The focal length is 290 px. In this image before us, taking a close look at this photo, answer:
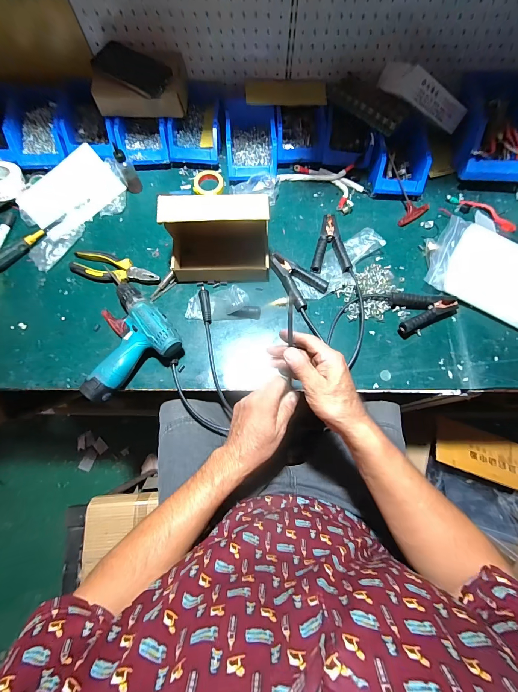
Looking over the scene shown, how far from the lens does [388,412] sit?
60.1cm

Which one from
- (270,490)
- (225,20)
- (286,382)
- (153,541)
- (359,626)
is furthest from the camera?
(225,20)

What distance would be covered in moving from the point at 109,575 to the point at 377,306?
0.613 m

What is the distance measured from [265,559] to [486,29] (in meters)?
1.038

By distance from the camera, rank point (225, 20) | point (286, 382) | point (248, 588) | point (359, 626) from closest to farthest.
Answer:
point (359, 626), point (248, 588), point (286, 382), point (225, 20)

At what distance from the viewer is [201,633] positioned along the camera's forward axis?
0.715ft

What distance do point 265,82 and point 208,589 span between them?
0.951 metres

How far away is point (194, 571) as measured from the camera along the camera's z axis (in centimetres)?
28.3

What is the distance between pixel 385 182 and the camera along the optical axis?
67.1cm

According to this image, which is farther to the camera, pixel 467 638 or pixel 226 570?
pixel 226 570

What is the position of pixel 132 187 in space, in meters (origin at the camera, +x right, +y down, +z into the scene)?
(-0.298, -0.375, 0.694)

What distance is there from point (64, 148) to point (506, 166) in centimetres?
100.6

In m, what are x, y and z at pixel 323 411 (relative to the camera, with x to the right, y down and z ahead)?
(0.079, 0.081, 0.361)

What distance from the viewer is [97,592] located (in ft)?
1.037

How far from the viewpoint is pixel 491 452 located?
0.954 m

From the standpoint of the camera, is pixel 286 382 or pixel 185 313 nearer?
pixel 286 382

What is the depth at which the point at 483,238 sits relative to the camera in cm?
66.6

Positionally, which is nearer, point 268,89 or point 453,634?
point 453,634

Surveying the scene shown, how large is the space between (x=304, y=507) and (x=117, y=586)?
242 mm

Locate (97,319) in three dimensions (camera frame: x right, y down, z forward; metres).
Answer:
(-0.337, -0.056, 0.611)

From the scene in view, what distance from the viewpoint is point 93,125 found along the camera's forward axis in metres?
0.716

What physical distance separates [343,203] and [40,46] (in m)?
0.927

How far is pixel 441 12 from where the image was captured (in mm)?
582
